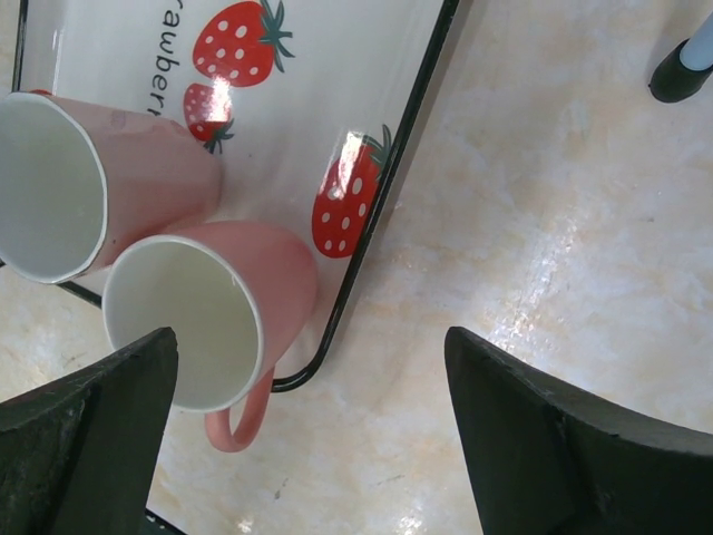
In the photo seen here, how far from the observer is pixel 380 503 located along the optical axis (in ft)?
1.058

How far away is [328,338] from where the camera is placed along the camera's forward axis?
0.289 metres

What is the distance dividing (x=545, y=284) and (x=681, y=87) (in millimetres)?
107

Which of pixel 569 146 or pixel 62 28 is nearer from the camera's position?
pixel 569 146

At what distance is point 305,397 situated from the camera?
320 mm

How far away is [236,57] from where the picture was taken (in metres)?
0.279

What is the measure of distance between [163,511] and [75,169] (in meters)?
0.295

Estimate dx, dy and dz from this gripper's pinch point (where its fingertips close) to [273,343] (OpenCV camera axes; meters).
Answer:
(-0.023, 0.012, 0.063)

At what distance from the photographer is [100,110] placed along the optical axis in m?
0.215

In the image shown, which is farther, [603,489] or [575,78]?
[575,78]

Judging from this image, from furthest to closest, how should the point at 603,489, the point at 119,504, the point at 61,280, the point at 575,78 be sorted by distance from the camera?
the point at 575,78 → the point at 61,280 → the point at 119,504 → the point at 603,489

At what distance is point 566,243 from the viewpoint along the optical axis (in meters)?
0.257

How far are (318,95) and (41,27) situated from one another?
20.0 cm

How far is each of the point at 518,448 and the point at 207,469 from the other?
321mm

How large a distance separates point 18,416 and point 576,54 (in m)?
0.261

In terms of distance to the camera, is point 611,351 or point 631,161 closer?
point 631,161

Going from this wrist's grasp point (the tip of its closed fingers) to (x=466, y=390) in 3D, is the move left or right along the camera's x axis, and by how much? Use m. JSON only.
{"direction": "right", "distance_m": 0.043}

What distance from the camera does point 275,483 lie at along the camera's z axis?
343 millimetres

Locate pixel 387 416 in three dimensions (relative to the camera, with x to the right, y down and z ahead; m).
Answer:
(0.019, 0.094, 0.307)

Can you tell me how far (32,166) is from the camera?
0.707 feet

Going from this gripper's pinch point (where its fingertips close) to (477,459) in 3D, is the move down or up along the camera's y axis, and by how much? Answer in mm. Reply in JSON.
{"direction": "down", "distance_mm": 26}

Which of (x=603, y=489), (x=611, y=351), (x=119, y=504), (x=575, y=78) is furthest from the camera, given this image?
(x=611, y=351)

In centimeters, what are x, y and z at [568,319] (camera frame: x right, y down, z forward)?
(11.3, 2.8, 26.5)

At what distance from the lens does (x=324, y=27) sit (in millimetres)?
262

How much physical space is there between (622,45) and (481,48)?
63 millimetres

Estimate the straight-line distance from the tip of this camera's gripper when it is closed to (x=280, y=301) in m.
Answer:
0.078

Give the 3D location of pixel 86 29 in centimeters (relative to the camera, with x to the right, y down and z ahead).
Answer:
(-17.6, -15.5, 30.0)
